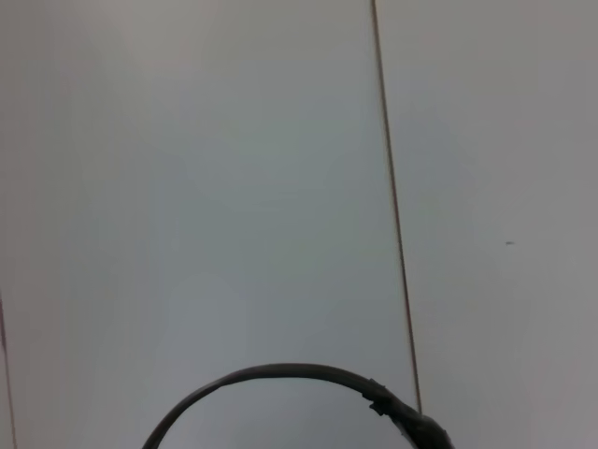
Input: Where along the depth axis is point (104, 50), counting from the camera? A rough figure will do. Reply in plain English.
Output: In camera coordinates, point (104, 50) has a depth of 50 cm.
Input: How far away does point (195, 268) sit from the point where this was shot? A rough figure will do. Reply in plain English.
Output: The camera is separated from point (195, 268) by 48 cm.
Input: I need to know which of point (328, 299) and point (47, 344) is farther from the camera. Reply in plain English.
Output: Ranking point (328, 299) and point (47, 344) by depth, the farther comes out as point (47, 344).
